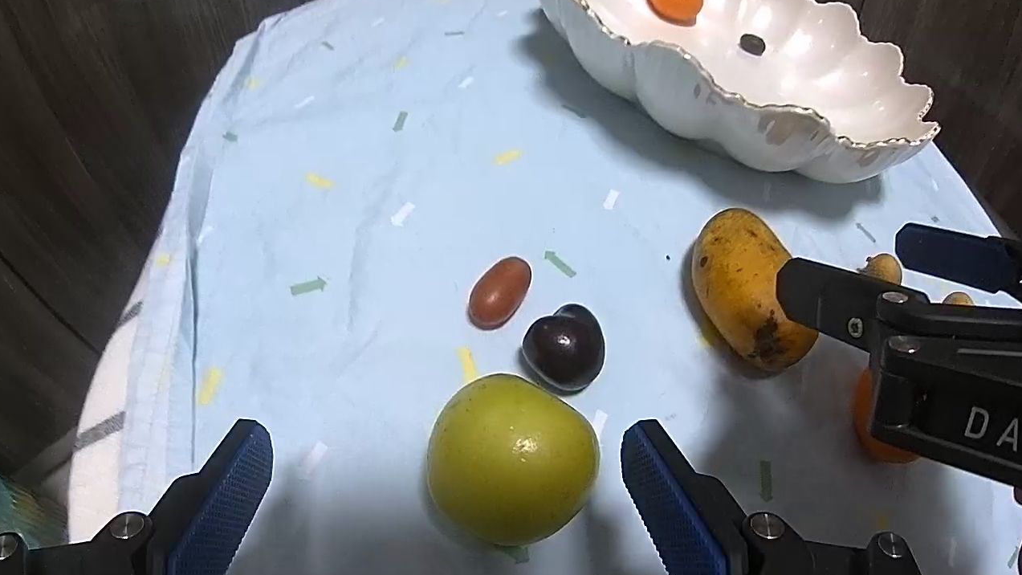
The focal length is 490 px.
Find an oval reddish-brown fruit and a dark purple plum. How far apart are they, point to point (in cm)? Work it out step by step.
Oval reddish-brown fruit: pixel (501, 292), depth ≈ 17.6 cm
Dark purple plum: pixel (565, 348), depth ≈ 15.4 cm
Difference across the image ≈ 2.6 cm
Depth difference = 17.6 − 15.4 = 2.2 cm
Total distance = √(difference across the image² + depth difference²) = √(2.6² + 2.2²) = 3.4 cm
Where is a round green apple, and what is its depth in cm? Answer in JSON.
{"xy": [511, 458], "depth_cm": 11.2}
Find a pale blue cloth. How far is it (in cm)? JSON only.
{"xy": [372, 148], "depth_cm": 24.3}
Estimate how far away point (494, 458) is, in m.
0.113
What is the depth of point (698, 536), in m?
0.070
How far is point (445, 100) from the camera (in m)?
0.267
